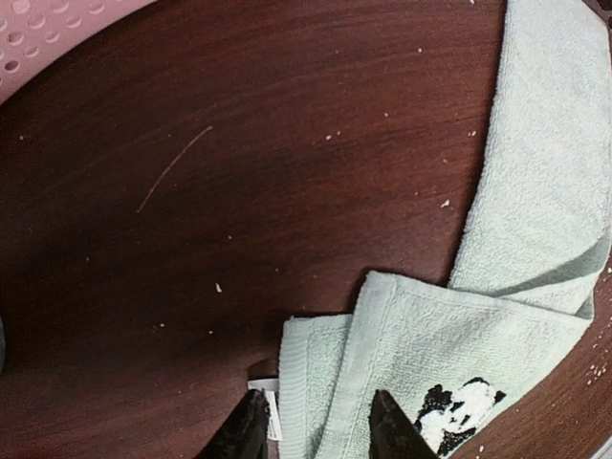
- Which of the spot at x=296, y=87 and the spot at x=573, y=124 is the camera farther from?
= spot at x=573, y=124
